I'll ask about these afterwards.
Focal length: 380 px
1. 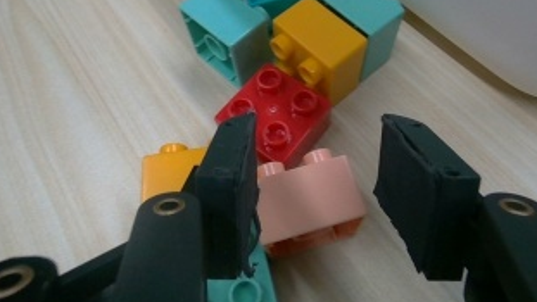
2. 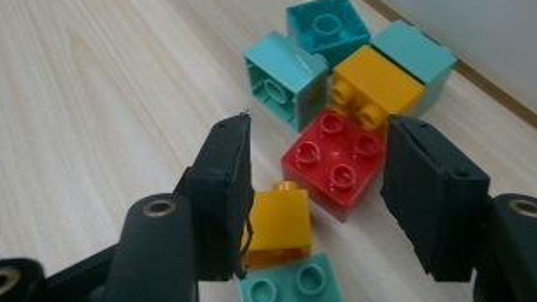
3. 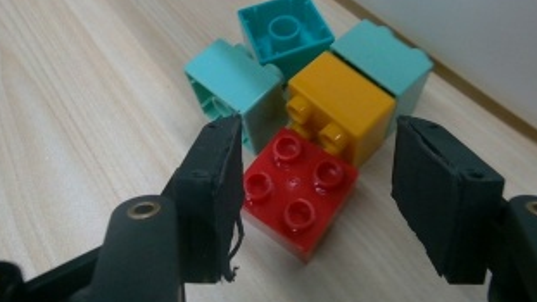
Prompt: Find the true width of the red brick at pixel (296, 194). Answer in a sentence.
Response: The span of the red brick at pixel (296, 194) from edge to edge is 3.1 centimetres.

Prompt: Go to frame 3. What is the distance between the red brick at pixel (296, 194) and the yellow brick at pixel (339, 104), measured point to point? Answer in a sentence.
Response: The vector from the red brick at pixel (296, 194) to the yellow brick at pixel (339, 104) has a length of 3.2 centimetres.

